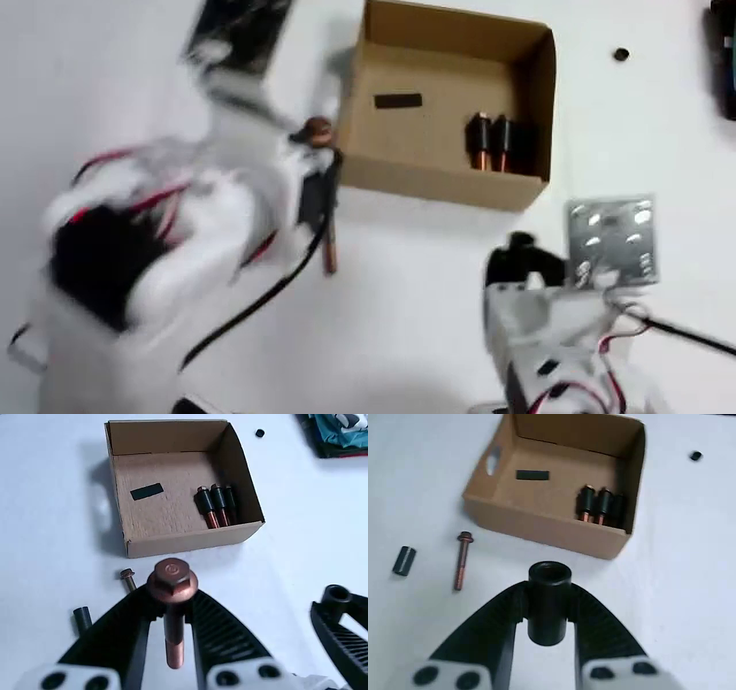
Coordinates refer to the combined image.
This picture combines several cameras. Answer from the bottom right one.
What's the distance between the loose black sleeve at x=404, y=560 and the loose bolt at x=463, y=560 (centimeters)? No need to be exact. About 7 cm
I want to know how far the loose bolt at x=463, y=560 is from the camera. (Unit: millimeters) About 316 mm
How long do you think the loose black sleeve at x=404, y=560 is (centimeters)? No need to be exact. About 4 cm
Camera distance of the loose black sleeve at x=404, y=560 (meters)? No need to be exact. About 0.31 m
